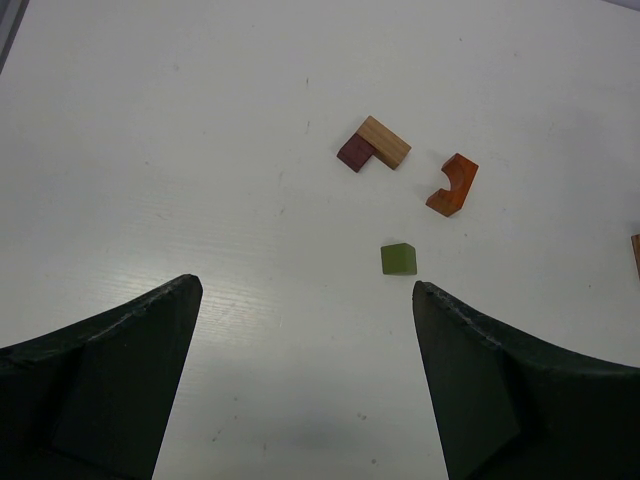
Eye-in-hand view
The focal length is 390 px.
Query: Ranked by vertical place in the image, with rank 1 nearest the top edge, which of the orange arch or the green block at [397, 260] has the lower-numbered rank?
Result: the orange arch
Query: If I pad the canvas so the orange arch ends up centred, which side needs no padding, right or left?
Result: left
